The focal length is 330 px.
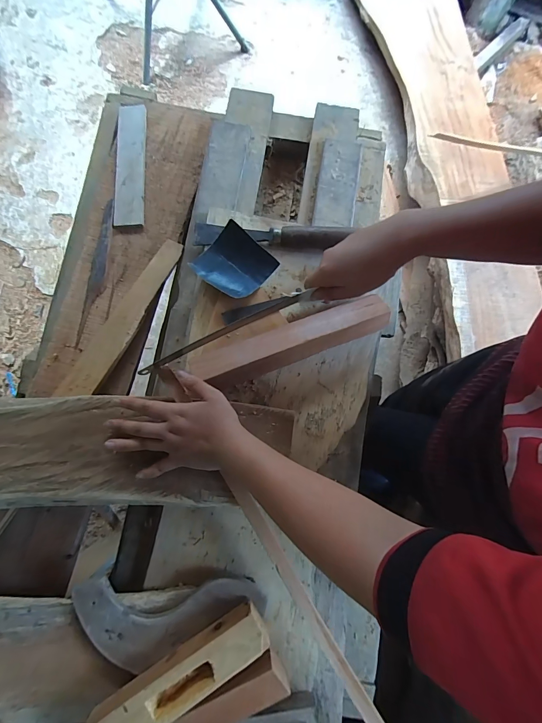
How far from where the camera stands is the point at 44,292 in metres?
1.23

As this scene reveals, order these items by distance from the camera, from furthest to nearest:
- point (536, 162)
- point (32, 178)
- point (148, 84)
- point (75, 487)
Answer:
point (148, 84)
point (32, 178)
point (536, 162)
point (75, 487)

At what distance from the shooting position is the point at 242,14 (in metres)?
1.48

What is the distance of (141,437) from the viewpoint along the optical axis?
1.238 feet

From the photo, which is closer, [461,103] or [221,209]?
[221,209]

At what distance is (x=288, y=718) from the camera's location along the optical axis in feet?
1.28

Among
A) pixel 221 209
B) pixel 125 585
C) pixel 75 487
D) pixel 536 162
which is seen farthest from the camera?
pixel 536 162

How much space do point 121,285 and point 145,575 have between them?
17.04 inches

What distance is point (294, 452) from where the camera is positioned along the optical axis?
466 millimetres

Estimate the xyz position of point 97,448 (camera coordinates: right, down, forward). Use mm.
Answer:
(-211, 105, 395)

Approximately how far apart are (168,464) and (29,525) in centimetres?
27.9

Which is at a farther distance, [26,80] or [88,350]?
[26,80]

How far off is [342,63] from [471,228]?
167.5 cm

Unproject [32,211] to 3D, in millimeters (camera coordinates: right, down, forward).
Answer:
(-935, -588, 1278)

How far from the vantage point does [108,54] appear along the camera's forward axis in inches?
57.48

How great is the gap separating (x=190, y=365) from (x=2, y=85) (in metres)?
1.84

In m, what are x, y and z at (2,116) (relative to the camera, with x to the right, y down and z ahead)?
(-1.117, -1.019, 1.359)

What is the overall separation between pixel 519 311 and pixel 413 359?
316 mm

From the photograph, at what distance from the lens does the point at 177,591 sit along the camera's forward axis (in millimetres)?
425

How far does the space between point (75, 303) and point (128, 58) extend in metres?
1.58

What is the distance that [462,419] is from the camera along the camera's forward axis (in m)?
0.46

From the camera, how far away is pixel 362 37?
4.783 ft

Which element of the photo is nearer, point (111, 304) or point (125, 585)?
point (125, 585)
